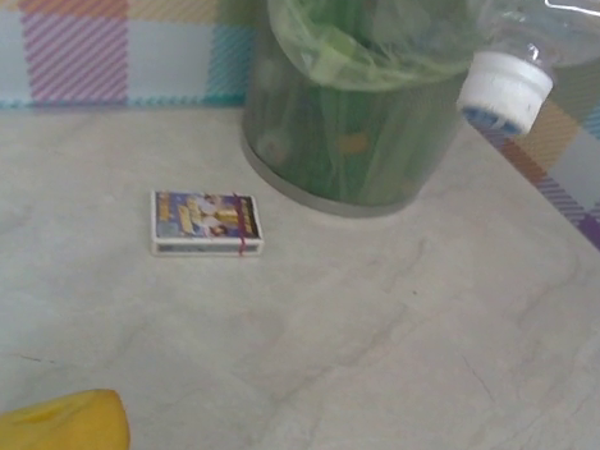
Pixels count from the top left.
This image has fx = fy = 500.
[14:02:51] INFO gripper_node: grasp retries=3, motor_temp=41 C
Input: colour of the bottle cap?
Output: Mostly white
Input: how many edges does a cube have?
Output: A cube has 12 edges.
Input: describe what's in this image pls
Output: A small picture-printed pack with a band around it sits on a pale marbled surface near a green see-through bin with a liner, with part of a clear bottle with a white cap at the top right and a yellow object at the lower left.
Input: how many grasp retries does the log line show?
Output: The log shows 3 grasp retries.
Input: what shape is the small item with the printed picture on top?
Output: It's a flat rectangular box shape.
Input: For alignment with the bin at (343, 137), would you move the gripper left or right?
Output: left
